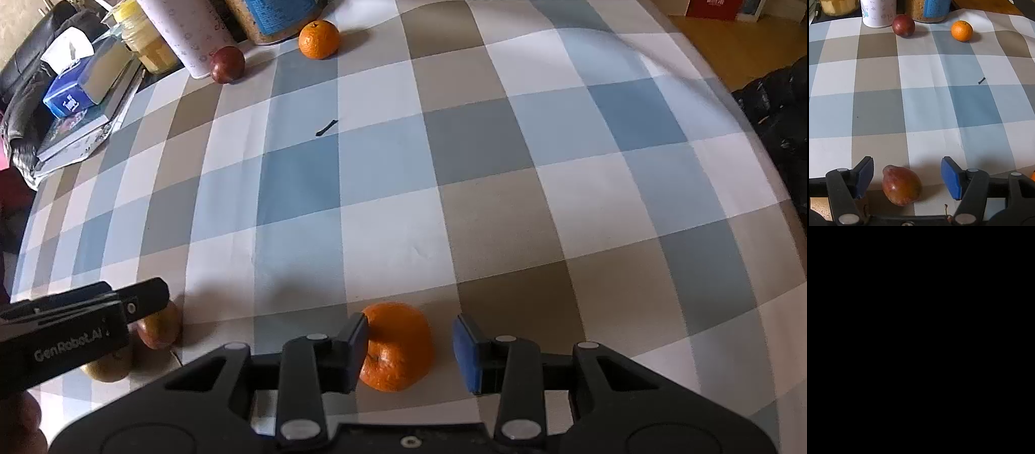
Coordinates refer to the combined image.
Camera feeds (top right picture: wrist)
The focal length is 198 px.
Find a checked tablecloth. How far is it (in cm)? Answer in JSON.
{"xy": [880, 106], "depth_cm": 24.7}
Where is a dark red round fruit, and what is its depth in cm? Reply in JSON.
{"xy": [903, 26], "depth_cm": 29.9}
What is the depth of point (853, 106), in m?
0.246
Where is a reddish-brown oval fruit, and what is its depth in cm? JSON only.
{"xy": [902, 188], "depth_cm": 17.0}
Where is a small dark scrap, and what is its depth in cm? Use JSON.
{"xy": [981, 80], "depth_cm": 27.6}
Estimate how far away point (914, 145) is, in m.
0.223
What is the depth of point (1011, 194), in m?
0.072
